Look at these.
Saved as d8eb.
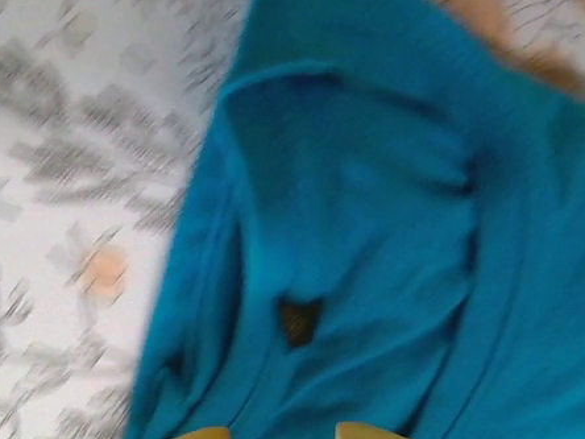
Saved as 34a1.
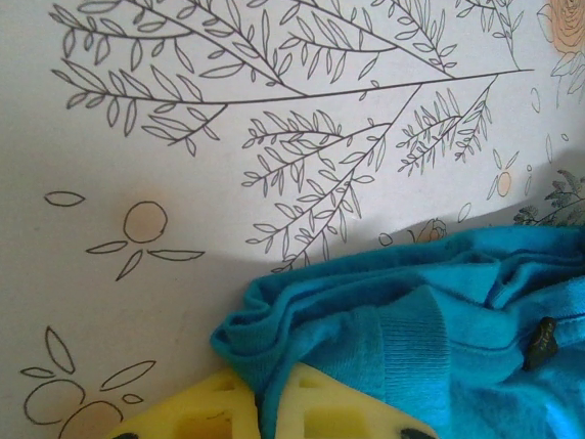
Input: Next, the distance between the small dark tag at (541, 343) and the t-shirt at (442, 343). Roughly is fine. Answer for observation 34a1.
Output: About 6 cm, straight-line.
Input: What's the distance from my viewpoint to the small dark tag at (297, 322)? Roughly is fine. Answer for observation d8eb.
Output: Close to 16 cm.
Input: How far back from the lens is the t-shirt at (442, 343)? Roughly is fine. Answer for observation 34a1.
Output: Depth: 9 cm.
